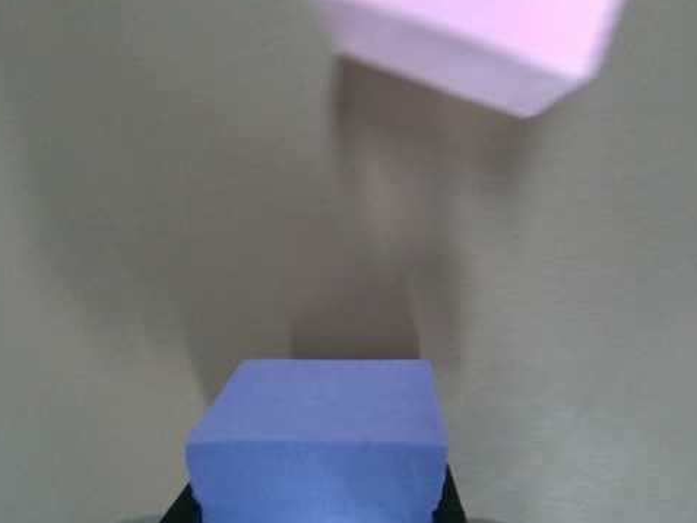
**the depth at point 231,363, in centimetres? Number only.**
19.5

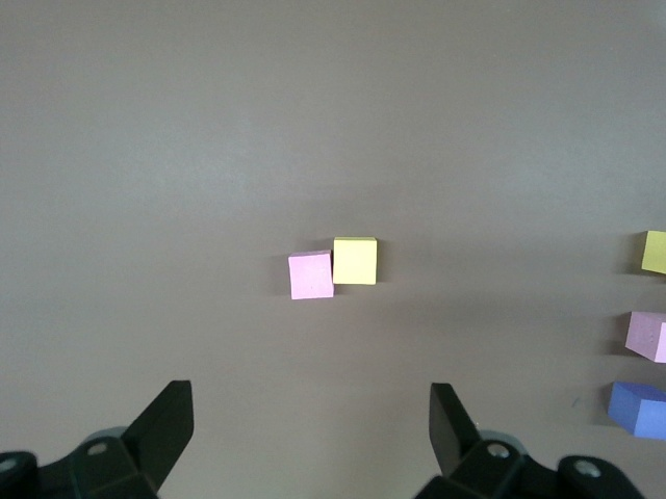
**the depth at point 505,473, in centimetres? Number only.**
9.6

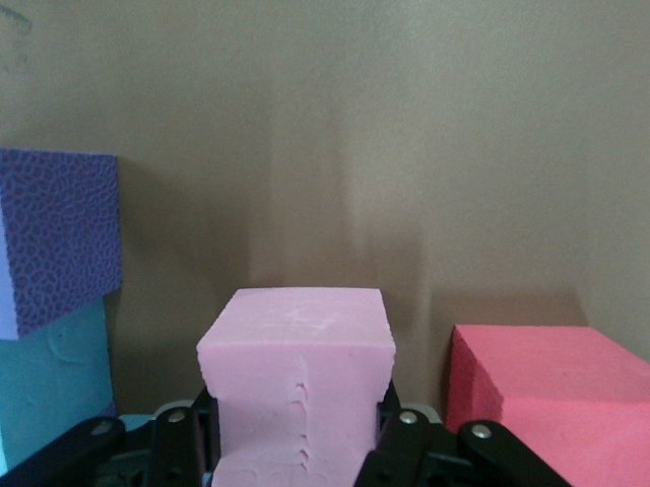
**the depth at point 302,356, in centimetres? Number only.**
11.9

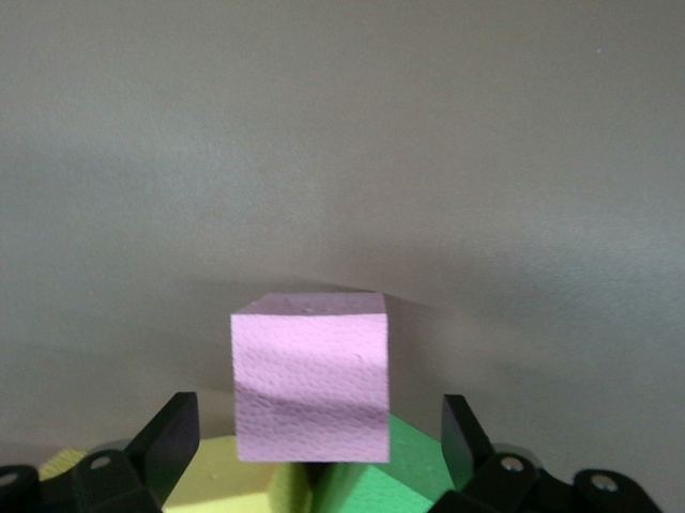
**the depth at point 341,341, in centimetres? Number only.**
15.9

